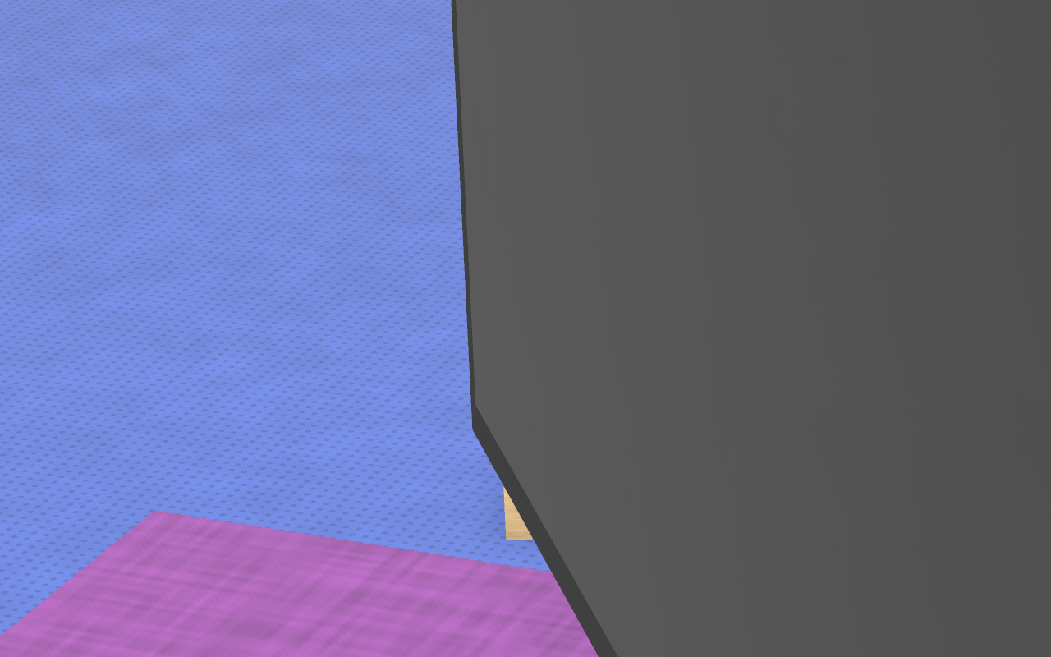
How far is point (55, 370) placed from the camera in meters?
3.21

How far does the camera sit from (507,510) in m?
2.89

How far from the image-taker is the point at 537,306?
41.52 inches

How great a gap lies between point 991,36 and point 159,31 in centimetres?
333.9

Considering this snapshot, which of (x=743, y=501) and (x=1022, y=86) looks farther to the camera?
(x=743, y=501)

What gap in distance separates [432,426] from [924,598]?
2342 mm

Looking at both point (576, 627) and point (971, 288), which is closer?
point (971, 288)

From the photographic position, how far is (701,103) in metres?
0.86

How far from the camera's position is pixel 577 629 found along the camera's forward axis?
47.92 inches

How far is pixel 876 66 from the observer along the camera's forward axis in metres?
0.73

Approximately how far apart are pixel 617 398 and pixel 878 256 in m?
0.23

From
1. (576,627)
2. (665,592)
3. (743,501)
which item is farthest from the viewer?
(576,627)

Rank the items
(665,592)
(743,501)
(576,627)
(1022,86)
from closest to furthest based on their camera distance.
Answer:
1. (1022,86)
2. (743,501)
3. (665,592)
4. (576,627)

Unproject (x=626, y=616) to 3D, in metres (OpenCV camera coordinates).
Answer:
(0.024, 0.067, 0.994)

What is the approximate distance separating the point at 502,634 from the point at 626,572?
231mm

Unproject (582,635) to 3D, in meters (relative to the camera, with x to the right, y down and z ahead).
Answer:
(0.016, 0.087, 1.214)

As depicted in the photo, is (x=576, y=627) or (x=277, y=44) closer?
(x=576, y=627)

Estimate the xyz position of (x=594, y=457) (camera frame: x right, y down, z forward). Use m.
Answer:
(0.016, 0.031, 1.008)

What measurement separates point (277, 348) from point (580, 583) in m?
2.20

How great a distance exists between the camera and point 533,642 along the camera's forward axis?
1210mm

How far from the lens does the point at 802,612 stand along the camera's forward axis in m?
0.83

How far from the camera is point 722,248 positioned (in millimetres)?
859

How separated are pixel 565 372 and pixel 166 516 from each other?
0.30 m
